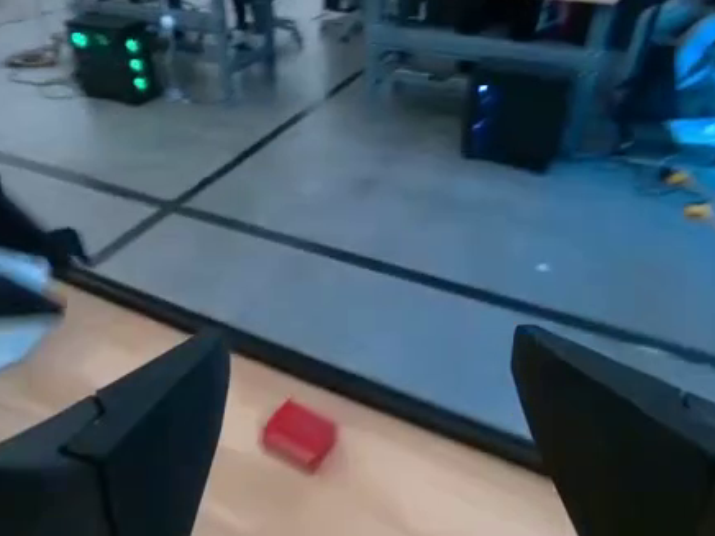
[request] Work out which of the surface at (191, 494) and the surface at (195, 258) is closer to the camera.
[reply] The surface at (191, 494).
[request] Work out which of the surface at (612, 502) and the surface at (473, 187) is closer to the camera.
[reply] The surface at (612, 502).
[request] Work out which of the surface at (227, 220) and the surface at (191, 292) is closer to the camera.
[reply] The surface at (191, 292).
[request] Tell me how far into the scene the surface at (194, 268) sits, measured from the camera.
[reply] 2.06 m.
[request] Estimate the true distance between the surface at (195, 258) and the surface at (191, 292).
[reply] 0.22 m.
